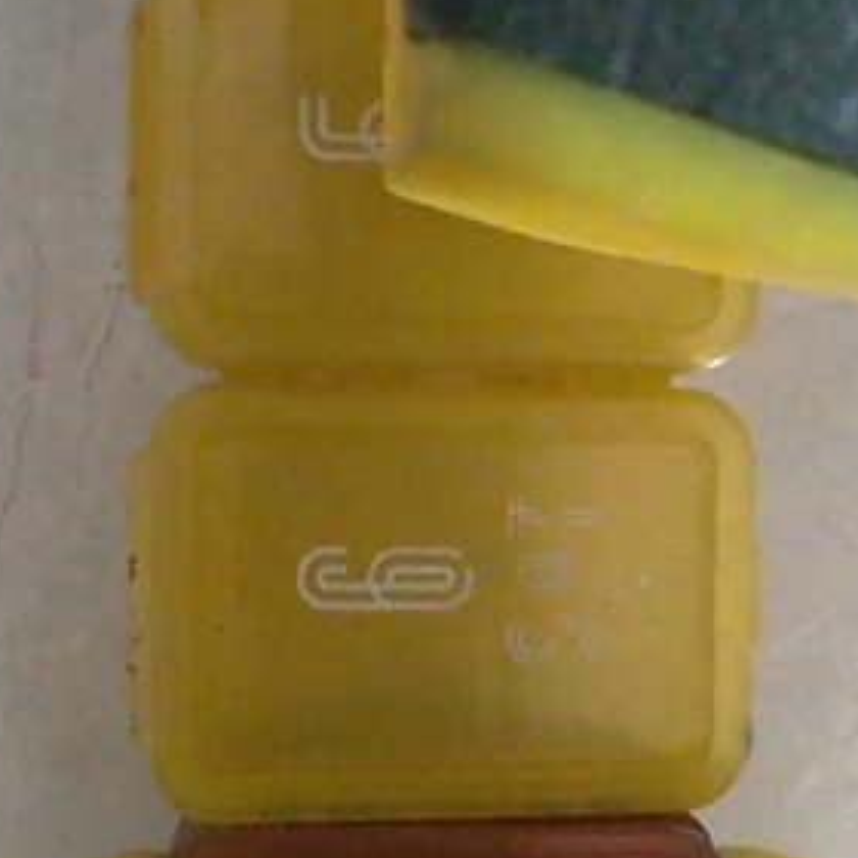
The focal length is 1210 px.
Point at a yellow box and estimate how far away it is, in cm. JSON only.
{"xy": [421, 602], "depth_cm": 7.6}
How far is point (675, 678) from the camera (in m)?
0.079
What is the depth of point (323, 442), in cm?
7.6
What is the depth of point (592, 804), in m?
0.079
